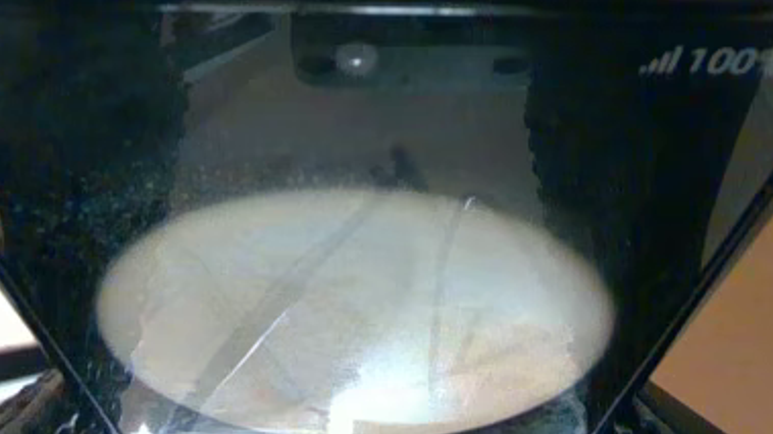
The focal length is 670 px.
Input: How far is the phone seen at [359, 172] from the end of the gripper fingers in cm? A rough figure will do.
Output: The fingertips are 5 cm from the phone seen at [359, 172].
